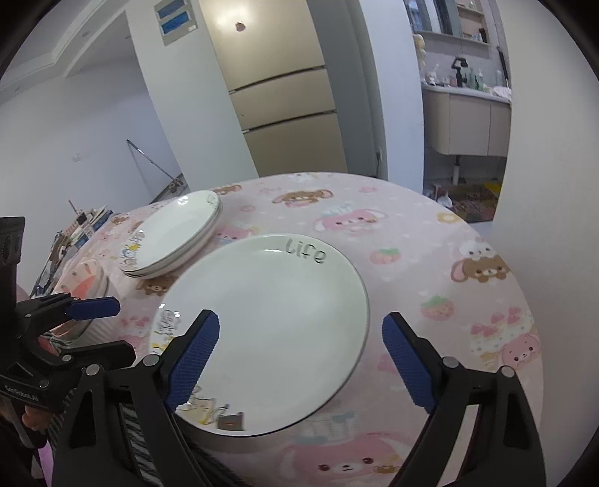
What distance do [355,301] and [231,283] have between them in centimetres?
14.3

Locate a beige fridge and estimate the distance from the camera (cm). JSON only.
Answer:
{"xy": [277, 94], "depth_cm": 96.7}

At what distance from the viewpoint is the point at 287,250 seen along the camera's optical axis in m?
0.25

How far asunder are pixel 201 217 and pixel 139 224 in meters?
0.26

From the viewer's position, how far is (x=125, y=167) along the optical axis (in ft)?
7.53

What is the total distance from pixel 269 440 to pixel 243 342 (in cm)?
9.2

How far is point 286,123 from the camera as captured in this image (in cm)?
107.4

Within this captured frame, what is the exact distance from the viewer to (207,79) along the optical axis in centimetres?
129.8

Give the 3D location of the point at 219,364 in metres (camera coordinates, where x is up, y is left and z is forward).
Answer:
(-0.100, 0.070, 0.177)

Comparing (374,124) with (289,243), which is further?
(374,124)

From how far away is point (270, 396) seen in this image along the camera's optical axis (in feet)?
0.47

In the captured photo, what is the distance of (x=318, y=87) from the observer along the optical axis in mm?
923

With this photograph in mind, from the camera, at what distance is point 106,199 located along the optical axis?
6.685ft

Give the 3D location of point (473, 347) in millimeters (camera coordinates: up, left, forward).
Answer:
(-79, -142, 134)

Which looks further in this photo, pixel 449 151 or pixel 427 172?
pixel 427 172

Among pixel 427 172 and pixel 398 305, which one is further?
pixel 427 172

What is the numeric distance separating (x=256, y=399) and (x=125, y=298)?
27.9cm

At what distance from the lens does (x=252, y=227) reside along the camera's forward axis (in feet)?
1.09
